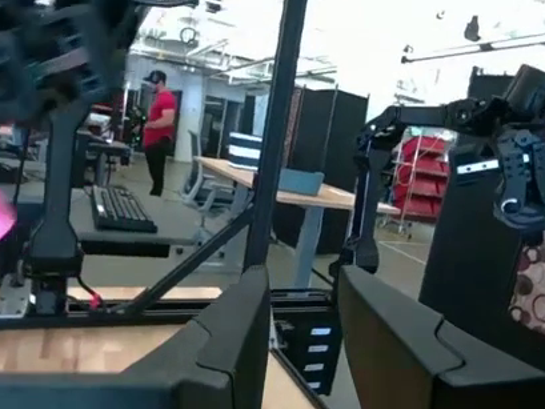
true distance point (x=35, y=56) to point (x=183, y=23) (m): 5.0
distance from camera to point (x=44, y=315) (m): 0.7
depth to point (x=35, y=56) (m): 0.3
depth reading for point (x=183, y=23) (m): 4.8
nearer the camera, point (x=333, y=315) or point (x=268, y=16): point (x=333, y=315)
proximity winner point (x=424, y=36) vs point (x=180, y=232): point (x=180, y=232)
